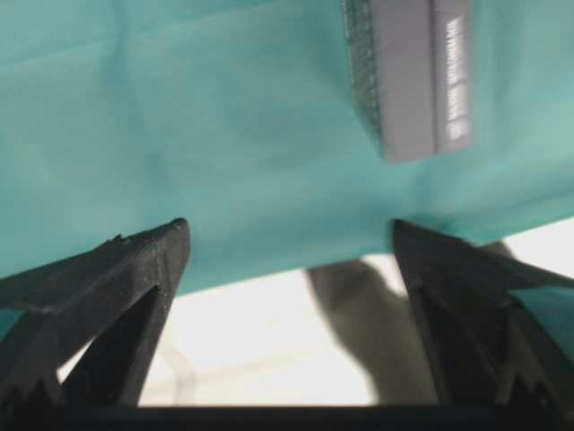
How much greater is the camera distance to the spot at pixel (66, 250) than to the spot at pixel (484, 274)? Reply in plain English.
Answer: The depth of the spot at pixel (66, 250) exceeds that of the spot at pixel (484, 274) by 348 mm.
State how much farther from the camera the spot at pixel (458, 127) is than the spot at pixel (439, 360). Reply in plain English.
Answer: From the viewpoint, the spot at pixel (458, 127) is farther than the spot at pixel (439, 360) by approximately 212 mm.
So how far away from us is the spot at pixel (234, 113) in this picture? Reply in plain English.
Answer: The depth of the spot at pixel (234, 113) is 420 mm.
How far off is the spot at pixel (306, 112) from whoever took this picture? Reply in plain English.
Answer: The spot at pixel (306, 112) has a depth from the camera of 426 mm.
